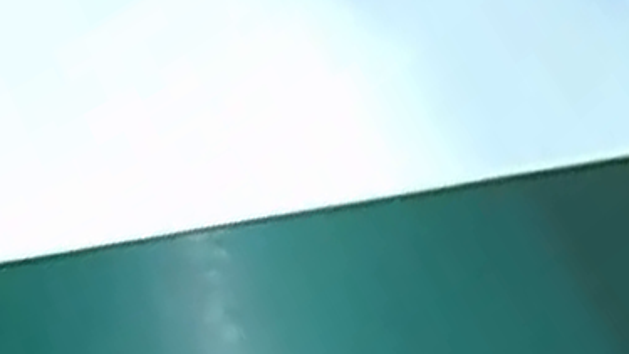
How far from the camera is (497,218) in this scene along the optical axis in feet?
1.618

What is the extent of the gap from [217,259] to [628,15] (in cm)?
22.9

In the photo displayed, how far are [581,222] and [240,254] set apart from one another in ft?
0.428

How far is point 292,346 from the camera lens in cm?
49.0

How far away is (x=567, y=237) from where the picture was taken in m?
0.500

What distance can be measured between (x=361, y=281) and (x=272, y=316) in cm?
3.6

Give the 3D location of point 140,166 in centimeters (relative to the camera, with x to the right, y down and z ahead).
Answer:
(-9.5, -0.5, 68.7)

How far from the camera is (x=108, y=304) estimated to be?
1.542 feet

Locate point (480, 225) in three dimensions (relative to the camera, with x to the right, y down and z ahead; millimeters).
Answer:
(62, 18, 493)

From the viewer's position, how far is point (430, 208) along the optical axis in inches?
19.25

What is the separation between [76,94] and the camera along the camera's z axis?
2.185ft

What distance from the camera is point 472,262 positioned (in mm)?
494

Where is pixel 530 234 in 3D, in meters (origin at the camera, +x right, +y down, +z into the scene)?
(0.081, 0.021, 0.496)

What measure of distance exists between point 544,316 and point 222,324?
0.403ft

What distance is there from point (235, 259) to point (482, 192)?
0.097 m

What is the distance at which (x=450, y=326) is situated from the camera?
497mm

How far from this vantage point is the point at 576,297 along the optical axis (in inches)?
19.79
